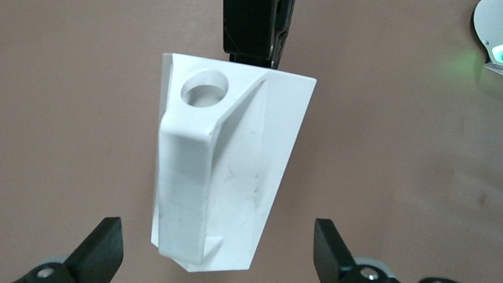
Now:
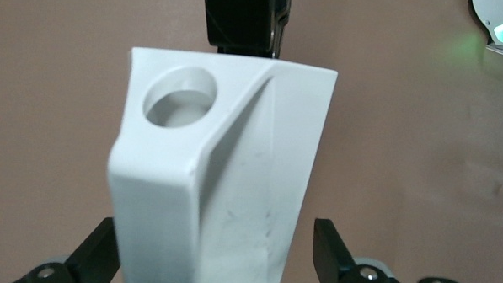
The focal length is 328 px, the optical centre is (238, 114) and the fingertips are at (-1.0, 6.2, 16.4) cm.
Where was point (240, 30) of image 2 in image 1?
[249, 45]
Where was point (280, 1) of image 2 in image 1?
[280, 22]
